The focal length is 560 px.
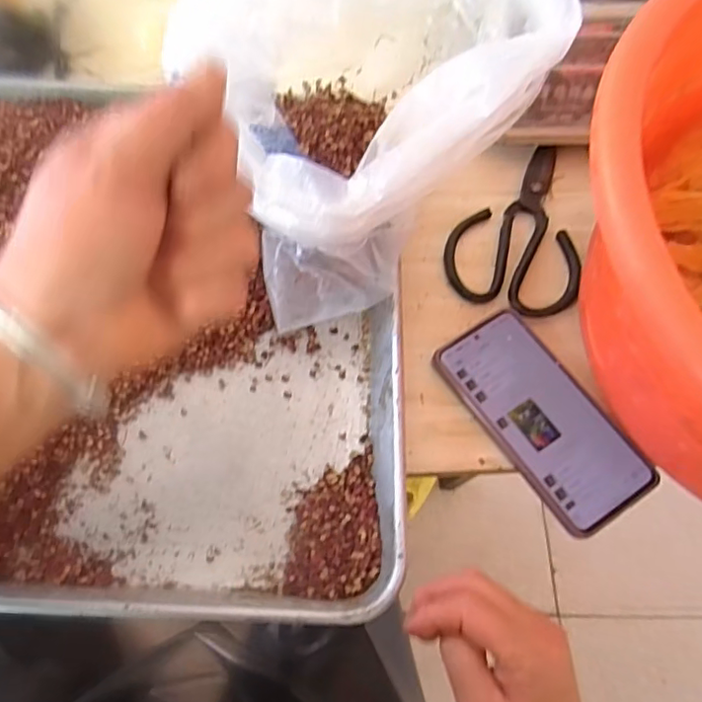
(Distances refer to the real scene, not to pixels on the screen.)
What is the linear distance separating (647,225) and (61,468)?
38.0 cm

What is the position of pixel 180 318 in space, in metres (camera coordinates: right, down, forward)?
(-0.068, -0.012, 0.218)

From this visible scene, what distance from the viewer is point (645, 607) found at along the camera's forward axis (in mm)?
1106

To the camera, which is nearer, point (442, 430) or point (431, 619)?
point (431, 619)

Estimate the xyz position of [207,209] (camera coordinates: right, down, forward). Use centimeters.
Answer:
(-5.4, -5.0, 20.8)

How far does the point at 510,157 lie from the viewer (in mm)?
541

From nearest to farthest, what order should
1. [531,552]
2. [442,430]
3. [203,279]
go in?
[203,279] < [442,430] < [531,552]

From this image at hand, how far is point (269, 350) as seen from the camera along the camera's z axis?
0.430 meters

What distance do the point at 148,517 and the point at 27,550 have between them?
0.271 ft

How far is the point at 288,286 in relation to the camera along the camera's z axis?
0.420 meters

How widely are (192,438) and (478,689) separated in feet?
0.787

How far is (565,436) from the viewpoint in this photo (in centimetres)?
41.6

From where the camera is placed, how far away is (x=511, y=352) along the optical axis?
44.2 cm

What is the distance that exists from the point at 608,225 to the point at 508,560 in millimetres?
967

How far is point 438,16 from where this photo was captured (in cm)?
47.7

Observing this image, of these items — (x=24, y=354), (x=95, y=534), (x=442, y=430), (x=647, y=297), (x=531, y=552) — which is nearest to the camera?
(x=24, y=354)

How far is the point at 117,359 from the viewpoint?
0.208m

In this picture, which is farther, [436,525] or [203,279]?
[436,525]

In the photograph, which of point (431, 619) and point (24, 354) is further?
point (431, 619)

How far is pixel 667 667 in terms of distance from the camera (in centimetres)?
107.5

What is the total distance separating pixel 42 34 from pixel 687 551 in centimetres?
134.5

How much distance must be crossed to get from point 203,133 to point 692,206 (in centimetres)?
31.5

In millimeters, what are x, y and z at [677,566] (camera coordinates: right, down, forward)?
(637, 435, 1161)
